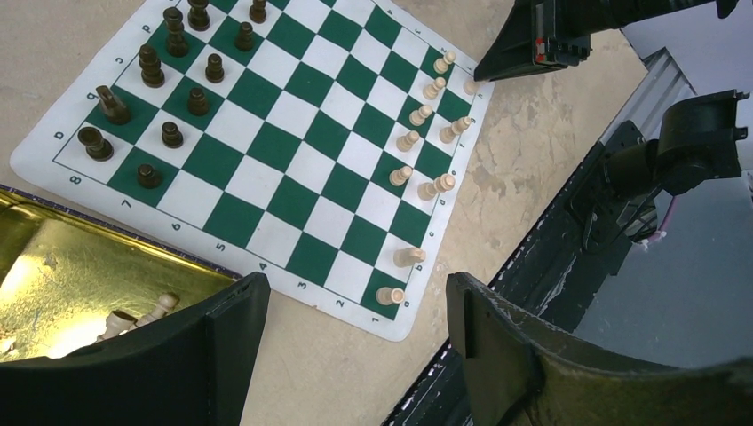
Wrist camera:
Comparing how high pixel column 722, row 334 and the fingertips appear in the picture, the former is lower.
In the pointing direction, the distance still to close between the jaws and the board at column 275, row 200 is 151 mm.
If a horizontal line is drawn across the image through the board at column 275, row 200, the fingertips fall below it.
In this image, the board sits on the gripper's left.
